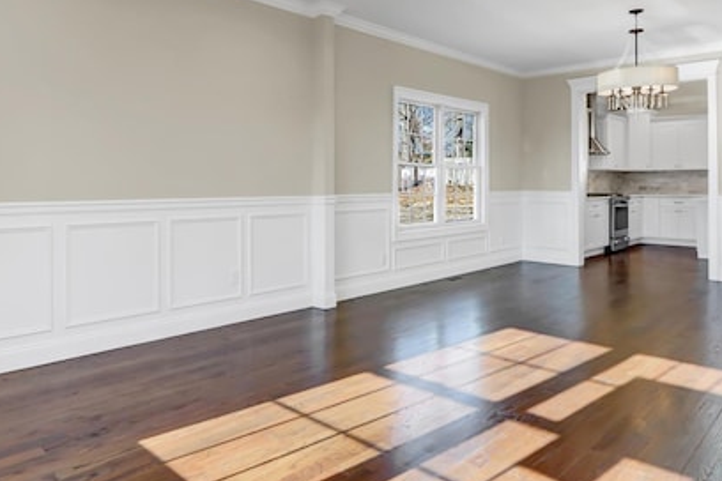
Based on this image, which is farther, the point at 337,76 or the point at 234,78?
the point at 337,76

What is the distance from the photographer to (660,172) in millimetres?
10247

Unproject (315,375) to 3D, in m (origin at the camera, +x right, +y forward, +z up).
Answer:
(-0.27, 3.39, -0.78)

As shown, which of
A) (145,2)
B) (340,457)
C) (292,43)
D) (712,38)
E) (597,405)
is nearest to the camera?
(340,457)

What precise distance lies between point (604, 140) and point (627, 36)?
3.72 m

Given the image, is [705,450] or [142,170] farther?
[142,170]

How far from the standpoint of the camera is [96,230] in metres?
3.70

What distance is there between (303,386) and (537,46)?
4947 mm

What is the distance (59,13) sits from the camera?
11.1ft

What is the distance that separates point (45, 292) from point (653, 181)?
33.1 feet

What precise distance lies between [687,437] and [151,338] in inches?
128

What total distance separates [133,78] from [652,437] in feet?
12.0

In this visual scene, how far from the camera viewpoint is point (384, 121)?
5.77m

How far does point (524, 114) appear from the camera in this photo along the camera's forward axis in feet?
26.2

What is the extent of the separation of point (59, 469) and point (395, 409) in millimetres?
1496

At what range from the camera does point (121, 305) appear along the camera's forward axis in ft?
12.7

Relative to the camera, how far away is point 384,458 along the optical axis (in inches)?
95.0

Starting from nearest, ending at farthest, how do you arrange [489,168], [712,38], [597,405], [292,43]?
1. [597,405]
2. [292,43]
3. [712,38]
4. [489,168]

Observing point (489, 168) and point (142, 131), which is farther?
point (489, 168)

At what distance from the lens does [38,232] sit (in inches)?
135

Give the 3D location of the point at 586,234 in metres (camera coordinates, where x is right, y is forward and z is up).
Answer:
(3.30, 8.39, 0.11)

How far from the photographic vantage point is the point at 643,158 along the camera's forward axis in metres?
9.86

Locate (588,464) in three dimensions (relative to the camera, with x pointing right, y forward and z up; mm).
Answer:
(912, 2388, -889)
